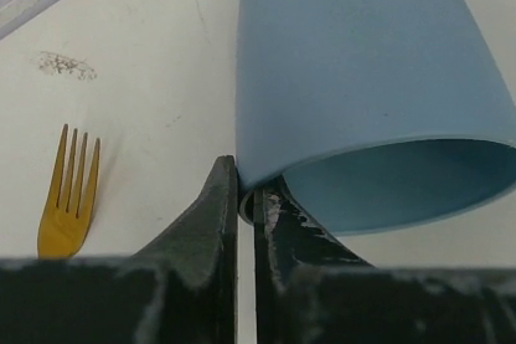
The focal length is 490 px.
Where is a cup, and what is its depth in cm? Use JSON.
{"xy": [376, 102], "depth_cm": 10.6}
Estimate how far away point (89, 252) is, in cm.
19.8
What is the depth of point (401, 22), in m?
0.118
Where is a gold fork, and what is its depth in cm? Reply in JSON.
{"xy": [65, 224], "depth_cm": 20.3}
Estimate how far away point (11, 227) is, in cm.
21.1
